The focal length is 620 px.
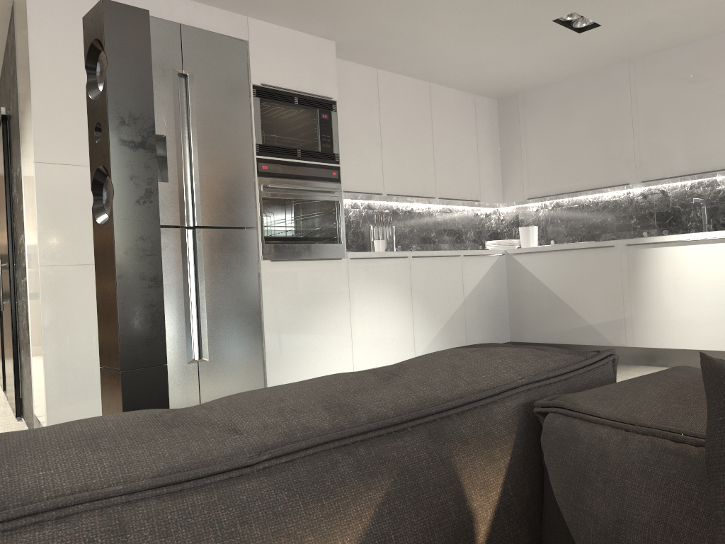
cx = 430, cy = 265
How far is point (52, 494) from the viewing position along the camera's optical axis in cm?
46

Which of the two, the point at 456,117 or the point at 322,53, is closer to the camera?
the point at 322,53

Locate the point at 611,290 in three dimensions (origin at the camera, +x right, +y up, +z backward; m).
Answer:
(1.45, -0.19, -5.01)

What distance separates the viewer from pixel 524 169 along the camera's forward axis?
5975 mm

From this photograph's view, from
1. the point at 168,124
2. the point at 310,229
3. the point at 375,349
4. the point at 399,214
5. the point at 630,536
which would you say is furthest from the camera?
the point at 399,214

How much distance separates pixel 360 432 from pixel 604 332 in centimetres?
471

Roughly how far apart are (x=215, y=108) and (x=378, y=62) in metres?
1.60

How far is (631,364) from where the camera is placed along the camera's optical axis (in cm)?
495

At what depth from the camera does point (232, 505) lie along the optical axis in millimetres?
499

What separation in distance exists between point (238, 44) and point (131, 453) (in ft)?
12.6

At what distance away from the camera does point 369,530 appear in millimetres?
533

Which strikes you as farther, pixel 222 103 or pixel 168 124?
pixel 222 103

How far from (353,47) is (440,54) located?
68cm

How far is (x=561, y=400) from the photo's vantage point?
2.25ft

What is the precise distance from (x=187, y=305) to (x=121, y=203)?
2.76m

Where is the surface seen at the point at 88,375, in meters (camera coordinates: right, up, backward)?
(-1.74, -0.56, -3.17)

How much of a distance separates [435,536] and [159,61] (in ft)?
11.8

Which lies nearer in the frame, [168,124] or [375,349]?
[168,124]

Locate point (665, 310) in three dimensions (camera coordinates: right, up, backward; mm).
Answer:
(1768, -338, -4702)

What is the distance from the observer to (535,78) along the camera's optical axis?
554cm

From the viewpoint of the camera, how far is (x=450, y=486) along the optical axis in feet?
1.96

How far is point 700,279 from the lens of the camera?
14.8 ft

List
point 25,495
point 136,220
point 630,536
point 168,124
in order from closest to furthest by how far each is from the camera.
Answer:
1. point 25,495
2. point 630,536
3. point 136,220
4. point 168,124
